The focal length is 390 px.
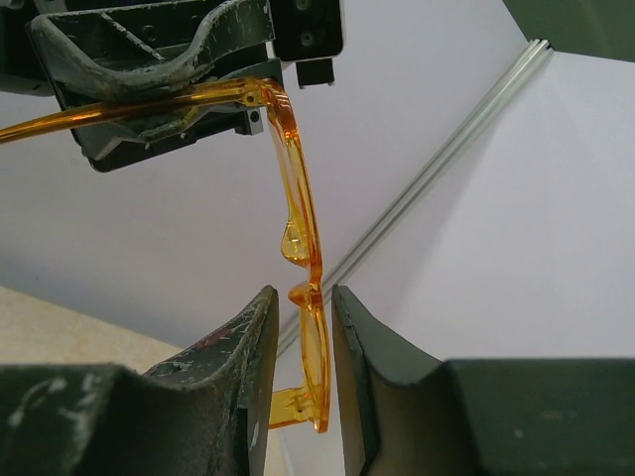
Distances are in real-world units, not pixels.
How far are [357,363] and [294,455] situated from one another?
815 mm

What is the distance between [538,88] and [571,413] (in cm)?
84.8

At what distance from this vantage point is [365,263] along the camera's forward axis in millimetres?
873

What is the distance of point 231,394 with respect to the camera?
60 millimetres

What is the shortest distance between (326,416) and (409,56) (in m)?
0.70

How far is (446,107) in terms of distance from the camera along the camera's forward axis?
77.3cm

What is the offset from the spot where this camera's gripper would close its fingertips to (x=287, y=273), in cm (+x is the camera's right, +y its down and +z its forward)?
(-6.4, 5.1, 72.3)

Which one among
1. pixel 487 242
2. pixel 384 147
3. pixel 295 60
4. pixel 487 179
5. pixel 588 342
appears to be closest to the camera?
pixel 295 60

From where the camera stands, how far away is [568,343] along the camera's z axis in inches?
19.64

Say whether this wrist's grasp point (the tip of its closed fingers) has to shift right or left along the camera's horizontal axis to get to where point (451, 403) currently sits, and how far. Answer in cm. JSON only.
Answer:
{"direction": "right", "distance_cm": 1.7}

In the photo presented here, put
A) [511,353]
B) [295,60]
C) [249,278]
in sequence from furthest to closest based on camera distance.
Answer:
[249,278] → [511,353] → [295,60]

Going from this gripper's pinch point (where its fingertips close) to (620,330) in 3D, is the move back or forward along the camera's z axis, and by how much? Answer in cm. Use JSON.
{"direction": "forward", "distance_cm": 31.3}

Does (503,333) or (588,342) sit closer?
(588,342)

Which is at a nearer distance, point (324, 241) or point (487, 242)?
point (487, 242)

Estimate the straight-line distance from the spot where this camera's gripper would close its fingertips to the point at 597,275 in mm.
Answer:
518

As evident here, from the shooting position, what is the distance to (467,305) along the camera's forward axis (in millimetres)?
636

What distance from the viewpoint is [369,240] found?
856 mm

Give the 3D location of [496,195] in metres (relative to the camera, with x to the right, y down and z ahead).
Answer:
(0.317, -0.080, 0.685)

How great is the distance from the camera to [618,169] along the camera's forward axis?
21.46 inches

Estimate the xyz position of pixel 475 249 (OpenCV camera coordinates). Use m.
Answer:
(0.274, 0.014, 0.671)

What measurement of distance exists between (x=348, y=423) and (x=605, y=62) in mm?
794

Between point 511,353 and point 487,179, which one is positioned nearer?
point 511,353

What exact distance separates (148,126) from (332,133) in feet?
2.17

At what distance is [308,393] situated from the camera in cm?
17.2

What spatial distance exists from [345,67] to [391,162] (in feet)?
0.69

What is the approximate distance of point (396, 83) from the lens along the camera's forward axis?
2.369 feet

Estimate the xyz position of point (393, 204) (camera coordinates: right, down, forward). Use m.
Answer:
(0.165, -0.079, 0.848)
